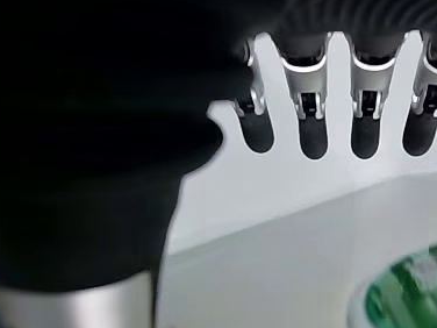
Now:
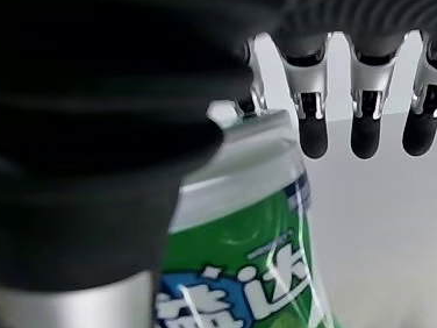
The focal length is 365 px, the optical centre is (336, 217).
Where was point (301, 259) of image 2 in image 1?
moved
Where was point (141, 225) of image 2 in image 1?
on the gripper
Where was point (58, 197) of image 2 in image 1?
on the gripper
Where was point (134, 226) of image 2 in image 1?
on the gripper
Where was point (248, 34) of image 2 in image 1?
on the gripper
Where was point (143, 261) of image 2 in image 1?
on the gripper
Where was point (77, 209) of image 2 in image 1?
on the gripper
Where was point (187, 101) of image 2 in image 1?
on the gripper
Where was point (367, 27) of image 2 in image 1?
on the gripper
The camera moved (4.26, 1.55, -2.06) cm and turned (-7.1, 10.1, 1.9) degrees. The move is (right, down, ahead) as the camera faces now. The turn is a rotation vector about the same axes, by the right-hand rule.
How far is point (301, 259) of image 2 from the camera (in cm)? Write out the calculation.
In image 1: it moved, so can't triangulate
Estimated depth ≈ 8.1 cm
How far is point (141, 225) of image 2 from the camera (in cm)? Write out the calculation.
In image 1: it moves with the camera, so can't triangulate
Estimated depth ≈ 5.0 cm
